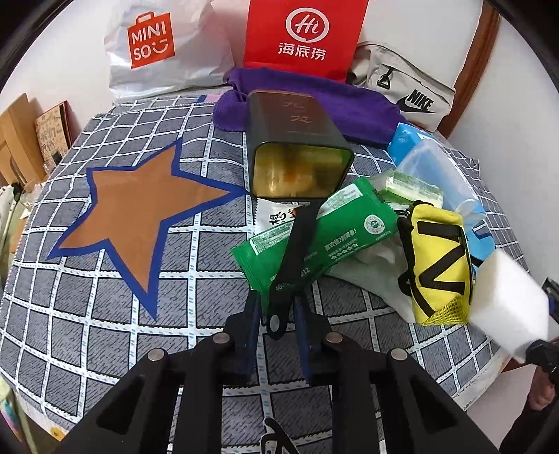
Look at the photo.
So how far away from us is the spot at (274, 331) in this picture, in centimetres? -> The spot at (274, 331) sits about 12.3 centimetres away.
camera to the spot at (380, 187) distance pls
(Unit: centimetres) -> 16.8 centimetres, roughly.
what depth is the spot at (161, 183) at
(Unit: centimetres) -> Approximately 17.6 centimetres.
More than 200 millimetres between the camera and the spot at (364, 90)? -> yes
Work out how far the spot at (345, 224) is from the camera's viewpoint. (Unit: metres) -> Around 0.137 metres.
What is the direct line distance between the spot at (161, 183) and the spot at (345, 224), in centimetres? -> The distance is about 16.3 centimetres.
